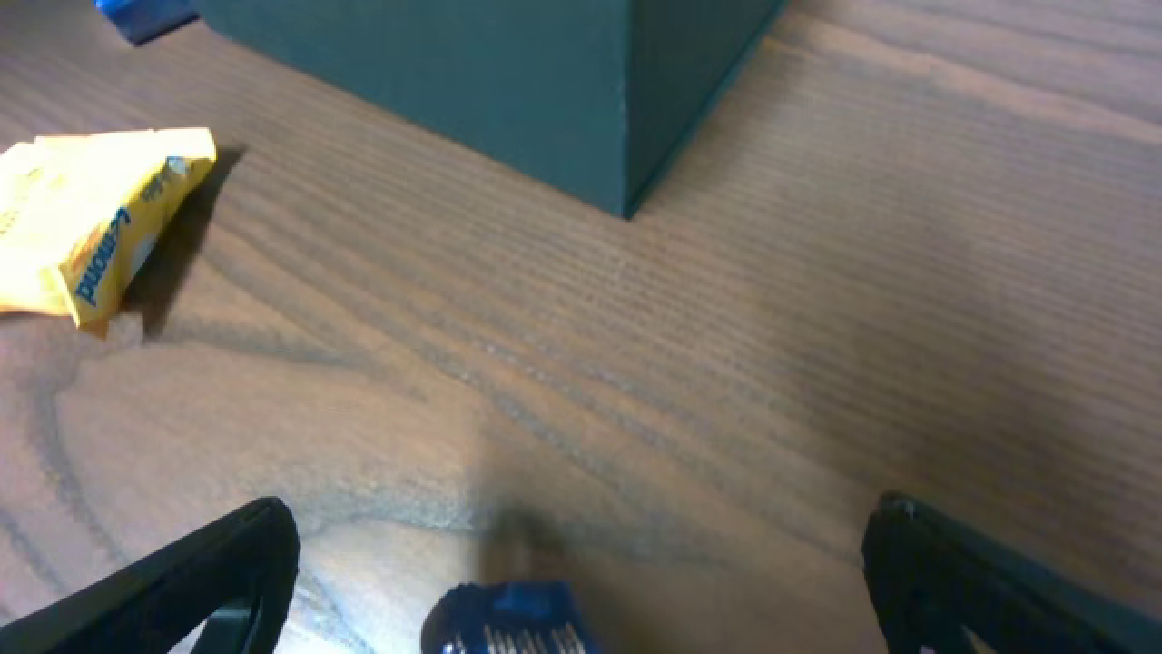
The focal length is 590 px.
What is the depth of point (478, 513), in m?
0.15
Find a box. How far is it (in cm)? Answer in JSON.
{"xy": [571, 84], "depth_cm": 15.2}
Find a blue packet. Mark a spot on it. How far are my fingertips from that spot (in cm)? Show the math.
Where the fingertips would meet: at (574, 540), depth ≈ 9.5 cm
Blue packet: at (518, 618), depth ≈ 11.9 cm
Ahead = object depth − fingertip depth = 11.9 − 9.5 = 2.4 cm
Right of the fingertips ≈ -1.1 cm
Down from the fingertips ≈ 2.5 cm
Total distance = √(ahead² + right² + down²) = √(2.4² + (-1.1)² + 2.5²) = 3.6 cm
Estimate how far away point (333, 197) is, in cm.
20.0
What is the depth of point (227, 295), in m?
0.18
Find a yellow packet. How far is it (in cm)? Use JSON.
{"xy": [95, 189], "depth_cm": 17.5}
